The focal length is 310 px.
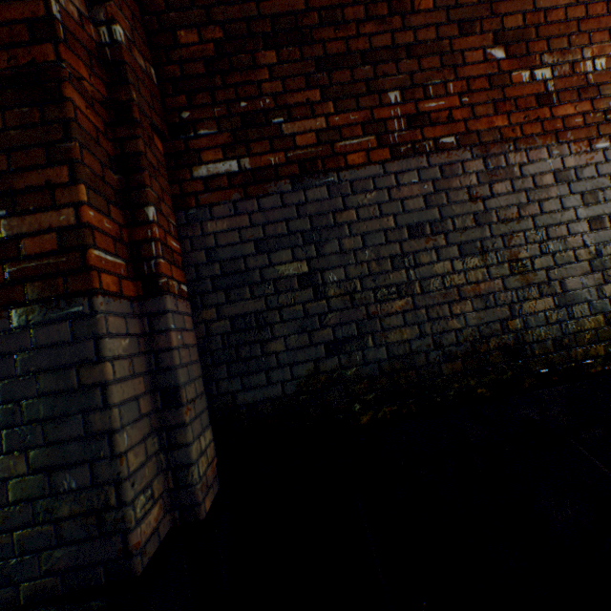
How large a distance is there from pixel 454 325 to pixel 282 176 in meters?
1.50

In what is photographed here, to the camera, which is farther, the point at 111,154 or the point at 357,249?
the point at 357,249

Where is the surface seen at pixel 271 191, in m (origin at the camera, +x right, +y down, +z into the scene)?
(-0.22, -0.75, 2.01)

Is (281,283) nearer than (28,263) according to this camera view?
No

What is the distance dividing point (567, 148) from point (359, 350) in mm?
2039

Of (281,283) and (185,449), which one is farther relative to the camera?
(281,283)

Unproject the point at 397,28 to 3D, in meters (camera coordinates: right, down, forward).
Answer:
(0.62, -1.86, 2.05)

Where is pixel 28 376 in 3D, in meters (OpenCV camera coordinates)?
(-1.09, 0.28, 1.20)

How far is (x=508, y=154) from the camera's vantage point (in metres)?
2.11

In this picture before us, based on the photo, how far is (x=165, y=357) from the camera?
1506mm

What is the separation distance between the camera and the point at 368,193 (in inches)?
80.4

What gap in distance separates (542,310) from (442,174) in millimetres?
1133

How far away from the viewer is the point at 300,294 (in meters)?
1.97

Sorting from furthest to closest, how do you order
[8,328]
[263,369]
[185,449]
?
[263,369]
[185,449]
[8,328]

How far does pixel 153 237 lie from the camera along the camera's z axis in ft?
5.12

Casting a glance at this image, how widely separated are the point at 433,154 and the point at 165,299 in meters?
1.94

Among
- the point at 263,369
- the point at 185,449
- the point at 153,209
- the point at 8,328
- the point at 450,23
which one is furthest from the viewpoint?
the point at 450,23

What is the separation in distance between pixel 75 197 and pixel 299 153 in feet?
4.31

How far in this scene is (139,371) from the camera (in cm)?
143

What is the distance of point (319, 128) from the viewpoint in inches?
80.4

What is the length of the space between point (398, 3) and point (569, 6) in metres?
1.23

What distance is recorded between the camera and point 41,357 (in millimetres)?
1208

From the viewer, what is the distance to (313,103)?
2039 millimetres
